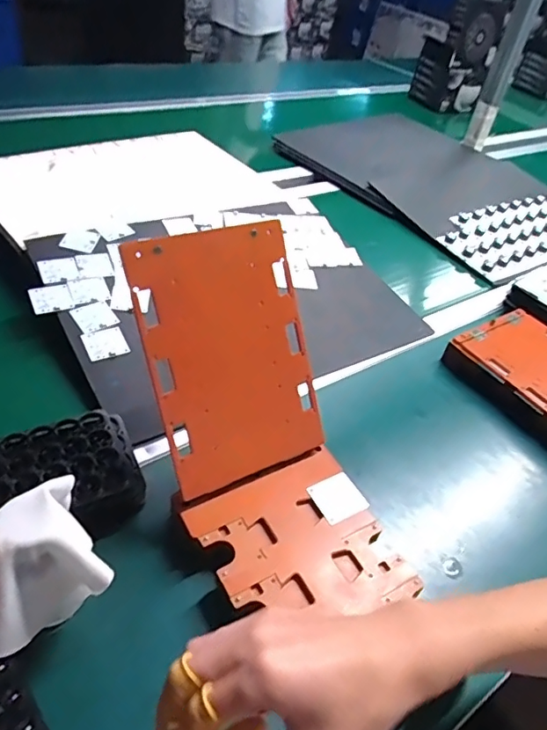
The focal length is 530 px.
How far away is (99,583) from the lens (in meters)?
0.385

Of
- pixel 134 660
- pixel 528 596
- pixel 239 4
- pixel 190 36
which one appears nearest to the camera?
pixel 528 596

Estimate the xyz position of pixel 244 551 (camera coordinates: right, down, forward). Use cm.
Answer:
(-2.5, 16.5, 46.6)

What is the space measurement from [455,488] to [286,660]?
1.225 feet

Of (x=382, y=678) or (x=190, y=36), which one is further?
(x=190, y=36)

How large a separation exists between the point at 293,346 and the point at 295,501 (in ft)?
0.496

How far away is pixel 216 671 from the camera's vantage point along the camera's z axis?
0.290 metres

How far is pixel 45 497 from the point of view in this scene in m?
0.388

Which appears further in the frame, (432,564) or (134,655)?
(432,564)

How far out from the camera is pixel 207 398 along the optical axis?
481mm

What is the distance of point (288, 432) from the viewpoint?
0.526m

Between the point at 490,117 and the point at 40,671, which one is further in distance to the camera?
the point at 490,117

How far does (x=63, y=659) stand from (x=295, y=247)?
0.641m

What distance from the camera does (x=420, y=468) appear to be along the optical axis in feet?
1.985

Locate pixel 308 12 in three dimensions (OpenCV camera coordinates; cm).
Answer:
(16.4, -165.9, 248.9)

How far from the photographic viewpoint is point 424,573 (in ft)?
1.675

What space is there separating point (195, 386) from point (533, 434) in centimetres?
42.3

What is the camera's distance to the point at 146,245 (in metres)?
0.445

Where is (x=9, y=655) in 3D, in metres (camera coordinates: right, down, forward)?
(-0.188, 0.207, 0.376)

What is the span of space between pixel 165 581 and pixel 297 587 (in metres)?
0.120

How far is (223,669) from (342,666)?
65 millimetres

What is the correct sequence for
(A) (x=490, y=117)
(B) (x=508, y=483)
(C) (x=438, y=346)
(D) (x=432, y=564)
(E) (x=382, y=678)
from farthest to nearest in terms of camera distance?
(A) (x=490, y=117)
(C) (x=438, y=346)
(B) (x=508, y=483)
(D) (x=432, y=564)
(E) (x=382, y=678)

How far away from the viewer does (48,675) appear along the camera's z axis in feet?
1.332
